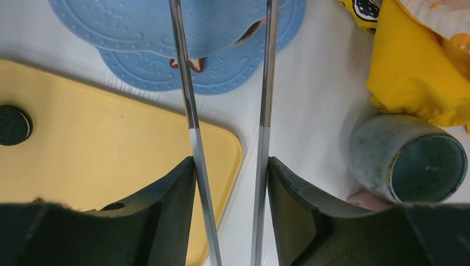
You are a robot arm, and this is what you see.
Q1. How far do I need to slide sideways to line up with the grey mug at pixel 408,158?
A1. About 22.1 centimeters to the right, I think.

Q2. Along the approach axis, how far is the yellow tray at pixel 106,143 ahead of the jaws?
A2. About 9.3 centimeters along the axis.

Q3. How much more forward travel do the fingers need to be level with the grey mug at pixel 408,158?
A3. It's 8.3 centimeters.

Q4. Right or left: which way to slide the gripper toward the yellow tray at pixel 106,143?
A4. Left for the yellow tray at pixel 106,143.

